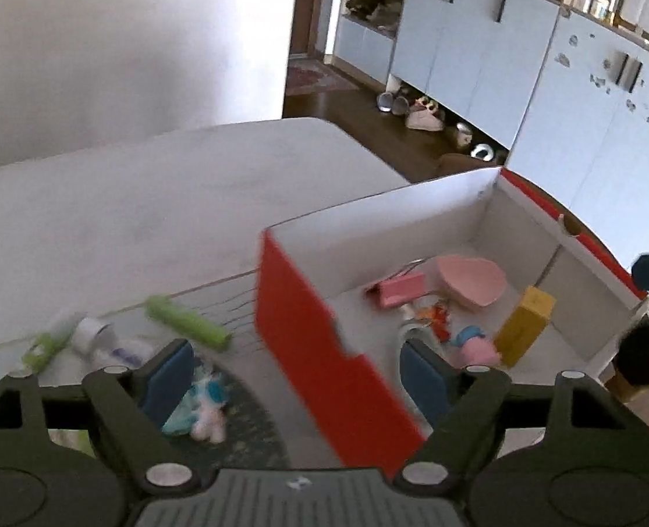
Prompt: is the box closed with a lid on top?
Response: no, it's open

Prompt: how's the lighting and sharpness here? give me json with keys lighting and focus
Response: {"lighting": "indoor, fairly bright on the wall and cabinets", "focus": "a bit soft, with some blur on the items at left"}

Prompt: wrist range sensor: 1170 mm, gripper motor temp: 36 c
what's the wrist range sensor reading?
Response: 1170 mm

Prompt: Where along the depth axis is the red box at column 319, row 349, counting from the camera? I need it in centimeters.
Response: 27.2

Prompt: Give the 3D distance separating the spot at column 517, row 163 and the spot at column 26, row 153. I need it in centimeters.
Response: 202.6

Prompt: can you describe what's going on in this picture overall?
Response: a black gripper is held over a pale table with an open red and white box on it, holding a few small colourful items. more small things, including a green cylinder and a little toy-like figure, sit to the left of the box. behind the table there are white cabinets with shoes on the dark floor beneath them.

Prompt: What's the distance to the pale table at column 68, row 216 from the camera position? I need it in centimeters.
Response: 41.6

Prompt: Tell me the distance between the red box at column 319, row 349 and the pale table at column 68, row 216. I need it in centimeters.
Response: 32.7

